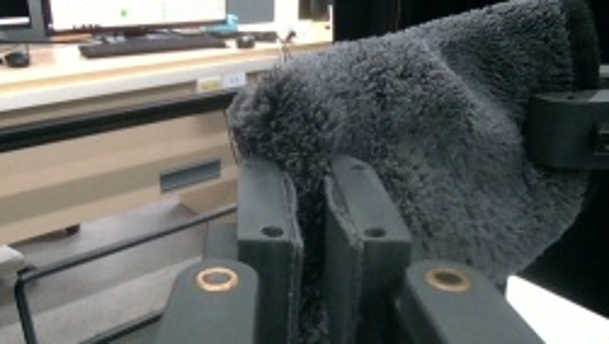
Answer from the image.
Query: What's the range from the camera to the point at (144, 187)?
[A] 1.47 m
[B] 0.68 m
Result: A
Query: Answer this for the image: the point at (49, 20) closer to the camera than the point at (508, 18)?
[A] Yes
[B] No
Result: B
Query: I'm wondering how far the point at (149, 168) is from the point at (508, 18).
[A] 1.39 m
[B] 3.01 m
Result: A
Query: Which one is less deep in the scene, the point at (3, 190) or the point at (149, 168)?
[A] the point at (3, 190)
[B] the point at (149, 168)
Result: A
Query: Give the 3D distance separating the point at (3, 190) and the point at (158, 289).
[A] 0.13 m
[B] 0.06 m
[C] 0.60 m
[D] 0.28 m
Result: C
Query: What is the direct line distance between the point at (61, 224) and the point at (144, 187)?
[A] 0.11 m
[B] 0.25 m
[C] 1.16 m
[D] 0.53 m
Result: B
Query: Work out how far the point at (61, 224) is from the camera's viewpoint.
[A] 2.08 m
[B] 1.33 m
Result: B
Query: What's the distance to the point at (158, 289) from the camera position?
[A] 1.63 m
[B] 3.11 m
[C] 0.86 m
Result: A
